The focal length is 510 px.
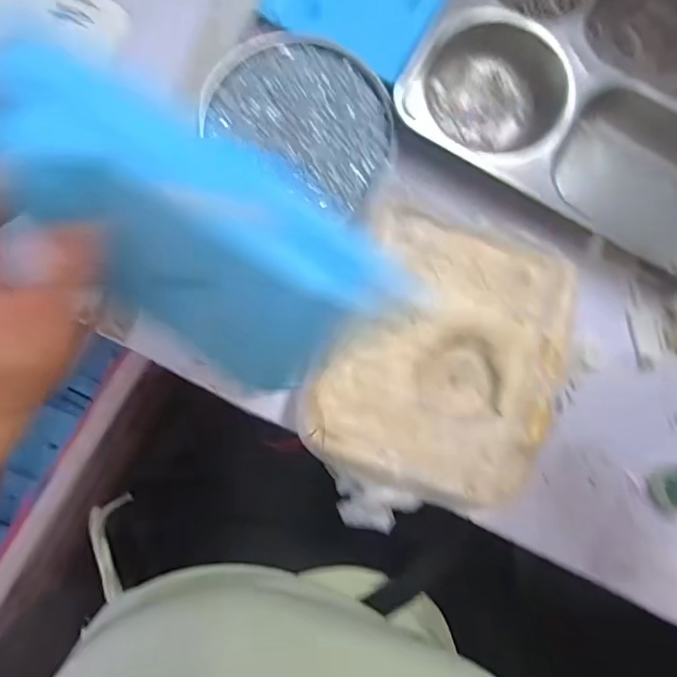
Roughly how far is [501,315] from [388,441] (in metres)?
0.115

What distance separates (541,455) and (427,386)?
102 mm

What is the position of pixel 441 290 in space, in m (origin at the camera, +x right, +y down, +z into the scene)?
(0.069, -0.034, 0.357)

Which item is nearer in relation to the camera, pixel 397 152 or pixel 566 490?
pixel 397 152

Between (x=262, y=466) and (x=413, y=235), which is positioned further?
(x=262, y=466)

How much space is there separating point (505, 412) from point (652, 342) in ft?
0.430

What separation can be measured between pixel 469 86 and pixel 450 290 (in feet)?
0.521

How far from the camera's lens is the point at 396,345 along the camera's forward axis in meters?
0.351

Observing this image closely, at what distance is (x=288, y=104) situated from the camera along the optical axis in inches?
13.96

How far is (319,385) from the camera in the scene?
346 mm

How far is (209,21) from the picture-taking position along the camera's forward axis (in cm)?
35.2

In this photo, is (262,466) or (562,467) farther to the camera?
(262,466)

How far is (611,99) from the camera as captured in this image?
0.373m

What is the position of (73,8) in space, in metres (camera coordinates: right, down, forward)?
(-0.193, -0.240, 0.336)

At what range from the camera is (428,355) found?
35.9 cm

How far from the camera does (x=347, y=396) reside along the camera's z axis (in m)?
0.347

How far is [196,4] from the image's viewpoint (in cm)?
35.1

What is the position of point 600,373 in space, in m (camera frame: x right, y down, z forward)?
(0.188, 0.024, 0.397)

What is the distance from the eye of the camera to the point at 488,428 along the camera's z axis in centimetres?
36.4

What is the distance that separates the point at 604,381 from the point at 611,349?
0.024 m

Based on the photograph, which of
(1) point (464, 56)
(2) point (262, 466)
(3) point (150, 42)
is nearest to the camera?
(3) point (150, 42)

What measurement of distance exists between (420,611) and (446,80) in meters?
0.404

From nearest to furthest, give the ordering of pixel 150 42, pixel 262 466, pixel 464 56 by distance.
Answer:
pixel 150 42
pixel 464 56
pixel 262 466
